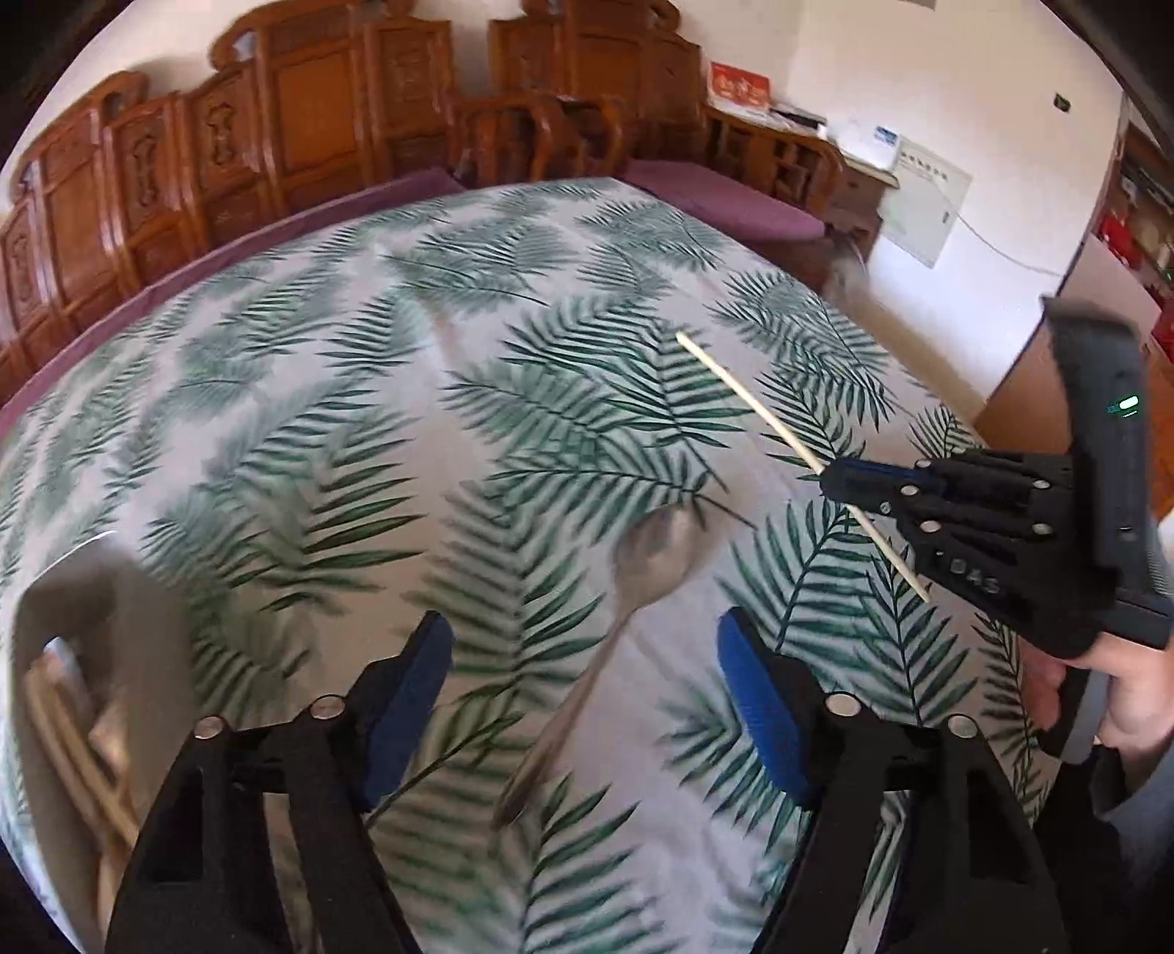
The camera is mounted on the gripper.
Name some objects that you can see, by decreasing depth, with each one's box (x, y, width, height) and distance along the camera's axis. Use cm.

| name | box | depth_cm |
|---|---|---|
| wooden side table | [823, 156, 77, 105] | 107.8 |
| purple seat cushion | [621, 160, 204, 81] | 77.8 |
| metal spoon | [492, 503, 211, 325] | 19.3 |

